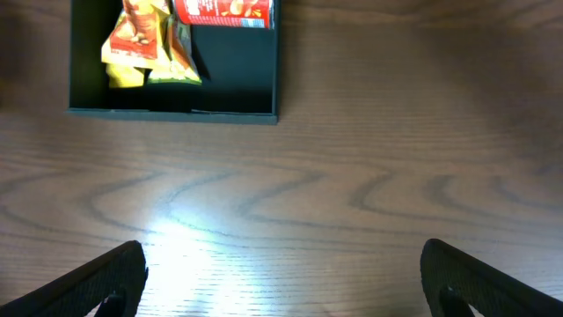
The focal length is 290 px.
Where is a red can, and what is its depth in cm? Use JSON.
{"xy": [259, 14], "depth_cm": 28.8}
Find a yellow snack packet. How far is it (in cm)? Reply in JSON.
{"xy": [180, 73], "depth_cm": 31.2}
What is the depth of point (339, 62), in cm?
34.4
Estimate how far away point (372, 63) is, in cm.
34.4
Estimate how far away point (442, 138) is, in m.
0.34
